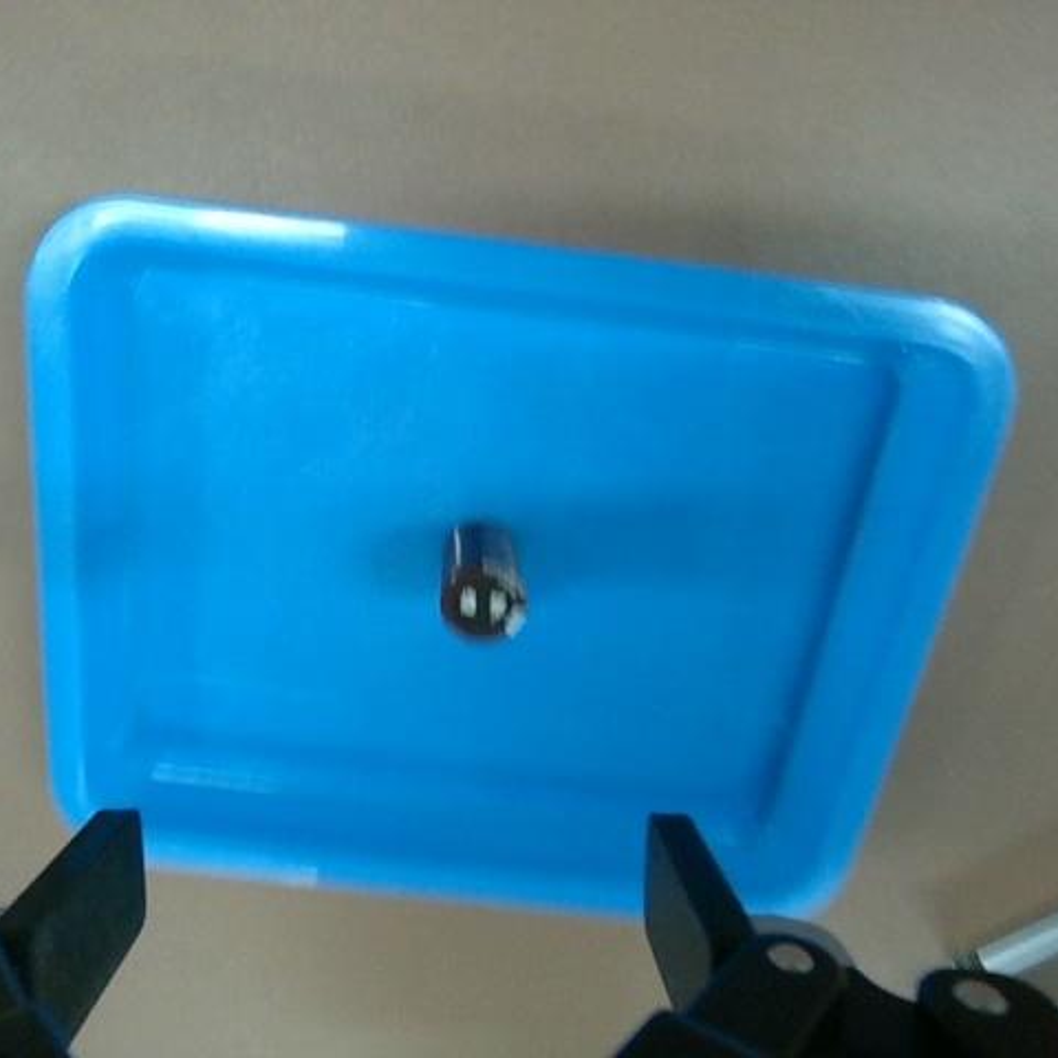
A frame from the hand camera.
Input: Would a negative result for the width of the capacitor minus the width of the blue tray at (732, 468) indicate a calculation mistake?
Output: no
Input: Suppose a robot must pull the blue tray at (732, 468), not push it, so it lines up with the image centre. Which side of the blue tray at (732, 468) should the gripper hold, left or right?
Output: left
